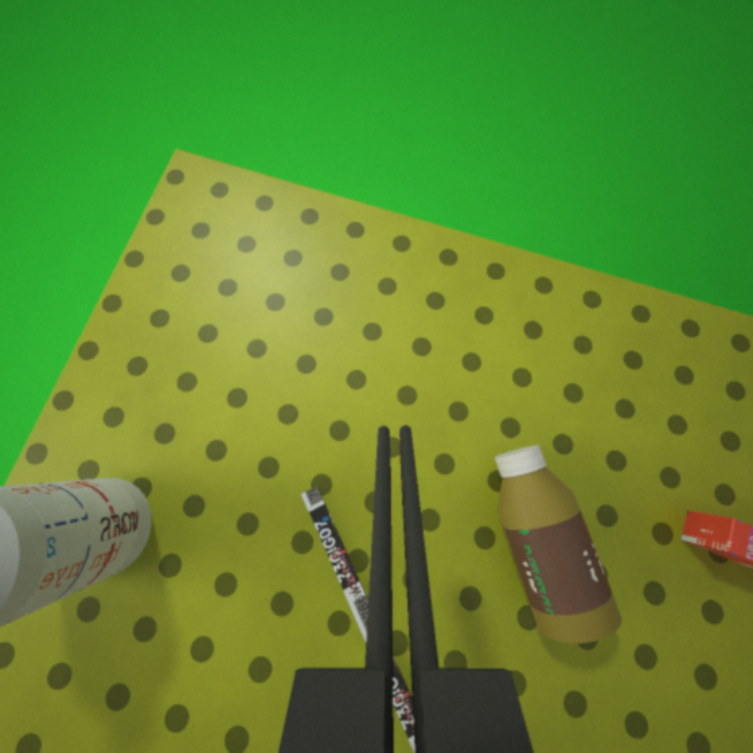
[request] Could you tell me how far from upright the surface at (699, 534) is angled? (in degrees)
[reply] 0
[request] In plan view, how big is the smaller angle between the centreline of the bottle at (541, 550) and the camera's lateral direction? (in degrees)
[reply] 74
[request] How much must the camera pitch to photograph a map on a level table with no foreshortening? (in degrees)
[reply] 12
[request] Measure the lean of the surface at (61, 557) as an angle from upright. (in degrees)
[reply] 0
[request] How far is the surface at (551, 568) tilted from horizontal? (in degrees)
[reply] 29
